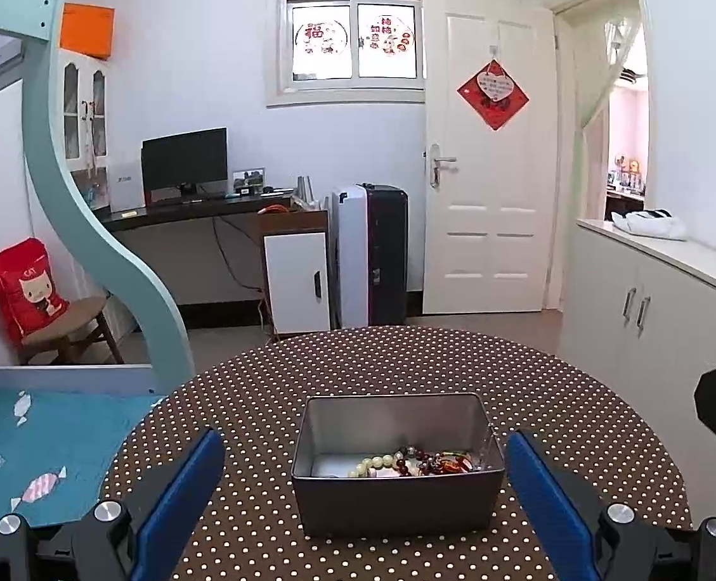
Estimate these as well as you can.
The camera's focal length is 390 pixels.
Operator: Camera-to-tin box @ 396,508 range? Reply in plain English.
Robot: The camera is separated from the tin box @ 396,508 by 22.8 cm.
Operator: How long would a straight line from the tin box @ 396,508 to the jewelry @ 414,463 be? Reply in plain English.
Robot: The distance separating the tin box @ 396,508 and the jewelry @ 414,463 is roughly 8.8 cm.
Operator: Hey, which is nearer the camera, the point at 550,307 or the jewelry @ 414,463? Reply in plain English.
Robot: Of the point at 550,307 and the jewelry @ 414,463, the one in front from the camera's view is the jewelry @ 414,463.
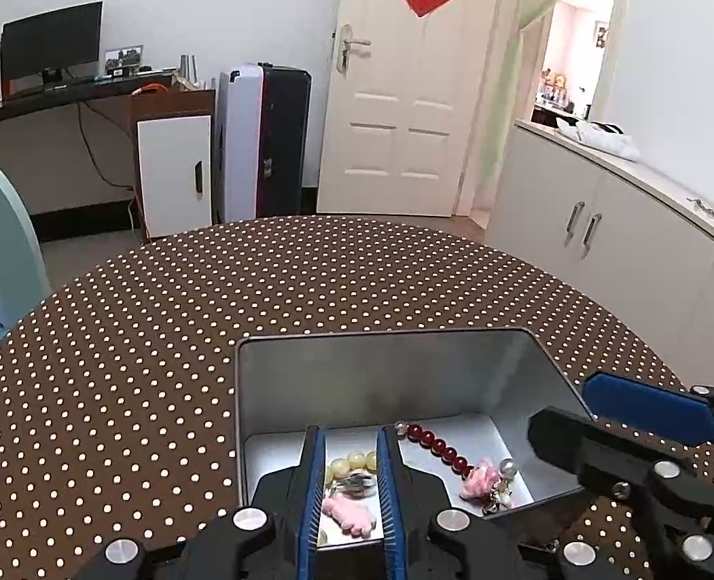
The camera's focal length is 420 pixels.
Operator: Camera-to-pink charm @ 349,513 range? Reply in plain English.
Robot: The camera is separated from the pink charm @ 349,513 by 16.9 cm.
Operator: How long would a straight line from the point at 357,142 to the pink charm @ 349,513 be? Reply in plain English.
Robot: The distance separating the point at 357,142 and the pink charm @ 349,513 is roughly 207.2 cm.
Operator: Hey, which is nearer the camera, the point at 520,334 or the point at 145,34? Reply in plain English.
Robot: Of the point at 520,334 and the point at 145,34, the one in front from the camera's view is the point at 520,334.
